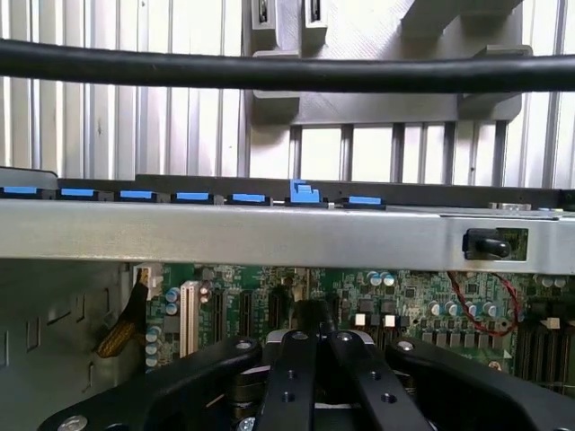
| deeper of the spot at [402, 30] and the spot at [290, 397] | the spot at [402, 30] |
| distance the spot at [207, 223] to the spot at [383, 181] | 0.200 m |
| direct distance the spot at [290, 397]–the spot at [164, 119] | 0.243 m |
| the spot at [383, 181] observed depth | 0.273 m |
